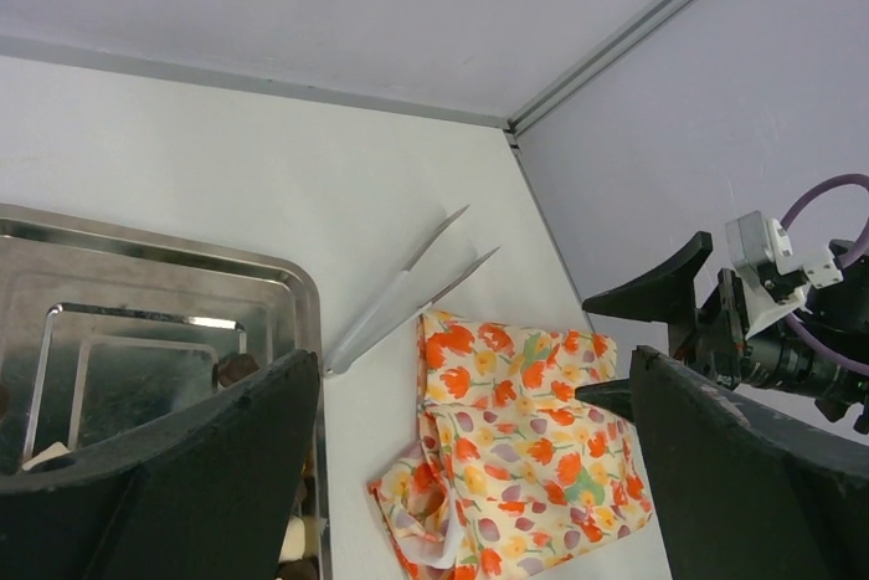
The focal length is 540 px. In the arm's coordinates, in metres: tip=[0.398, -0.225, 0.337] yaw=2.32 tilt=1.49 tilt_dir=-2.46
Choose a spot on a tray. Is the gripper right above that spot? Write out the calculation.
Tray: at (96, 307)
Where the gripper would land: (162, 522)
Offset right in the picture ≈ -0.083 m
Offset up in the picture ≈ 0.132 m
Picture right, in the arm's axes = (cos(yaw), sin(yaw)) = (cos(2.32), sin(2.32)) = (-0.681, 0.732)
Picture up, in the arm's axes = (-sin(yaw), cos(yaw)) = (-0.732, -0.681)
Move = offset right × picture right + offset up × picture up = -0.083 × (-0.681, 0.732) + 0.132 × (-0.732, -0.681) = (-0.040, -0.151) m
Goal = tip + move = (0.398, -0.225) + (-0.040, -0.151) = (0.358, -0.376) m
Length of the move = √((-0.040)² + (-0.151)²) = 0.156 m
Lined up (within 0.02 m)? 0.156 ≥ 0.02, so no
